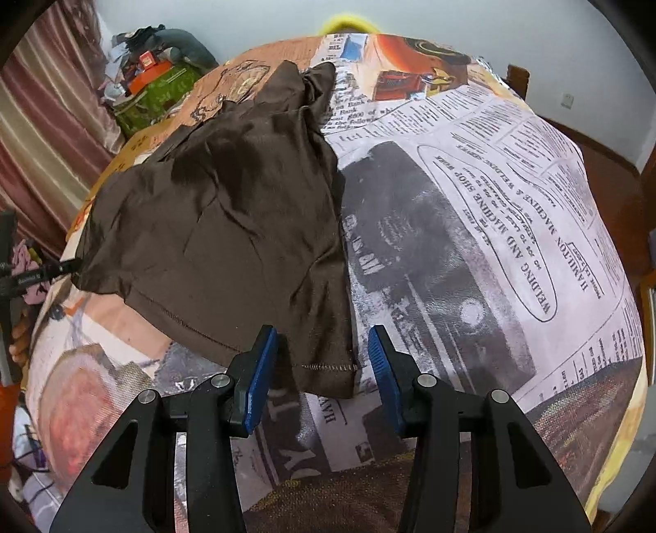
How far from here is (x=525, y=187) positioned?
107mm

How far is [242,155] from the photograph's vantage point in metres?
0.162

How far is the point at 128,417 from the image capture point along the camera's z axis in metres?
0.052

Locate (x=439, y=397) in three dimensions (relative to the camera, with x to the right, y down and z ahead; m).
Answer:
(0.037, 0.039, 0.066)

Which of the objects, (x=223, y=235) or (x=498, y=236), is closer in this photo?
(x=498, y=236)

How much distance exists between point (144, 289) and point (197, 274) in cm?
4.7

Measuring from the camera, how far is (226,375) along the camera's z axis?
0.259ft

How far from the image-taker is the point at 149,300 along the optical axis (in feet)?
0.459

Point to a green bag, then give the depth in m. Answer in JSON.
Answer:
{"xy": [156, 94], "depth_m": 0.950}

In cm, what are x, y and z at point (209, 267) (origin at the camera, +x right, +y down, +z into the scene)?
(-6.8, -0.3, 14.6)

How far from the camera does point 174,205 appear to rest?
168 mm

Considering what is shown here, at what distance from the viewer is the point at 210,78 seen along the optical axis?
51.9cm

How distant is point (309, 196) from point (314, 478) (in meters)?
0.153

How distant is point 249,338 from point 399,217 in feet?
0.342

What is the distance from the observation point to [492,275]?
0.105 m

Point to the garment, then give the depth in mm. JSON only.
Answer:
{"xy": [230, 230], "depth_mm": 153}

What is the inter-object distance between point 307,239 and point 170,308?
95 mm

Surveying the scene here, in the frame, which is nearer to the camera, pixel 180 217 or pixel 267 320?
pixel 267 320

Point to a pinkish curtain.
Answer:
(45, 135)

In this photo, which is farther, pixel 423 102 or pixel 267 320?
pixel 423 102
